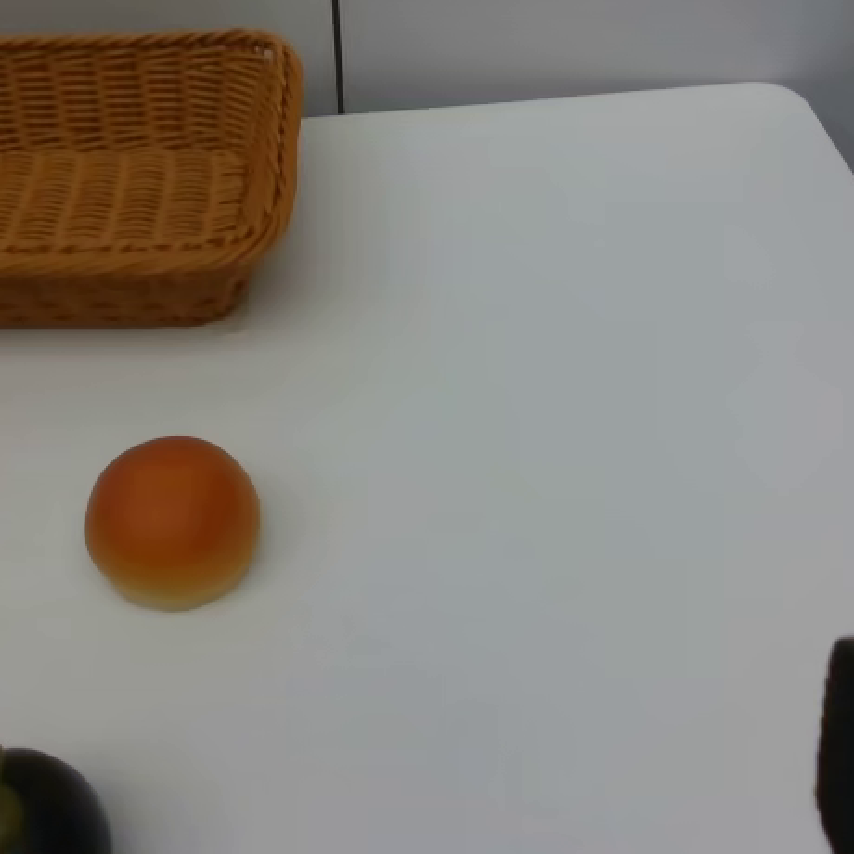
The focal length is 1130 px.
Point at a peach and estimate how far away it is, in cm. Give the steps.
Pixel: (169, 520)
Edges: (86, 523), (258, 523)
Size in the image = 258 - 86 = 172 px
Real size ≈ 6.4 cm
Depth = focal length × real size / size in the image = 1130 × 6.4 / 172 = 42.0 cm
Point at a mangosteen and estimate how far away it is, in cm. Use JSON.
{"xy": [41, 810], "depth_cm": 33.9}
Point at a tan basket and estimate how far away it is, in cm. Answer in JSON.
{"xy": [34, 299], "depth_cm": 52.5}
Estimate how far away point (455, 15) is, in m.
0.674
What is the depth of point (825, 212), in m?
0.615
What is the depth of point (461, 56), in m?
0.694
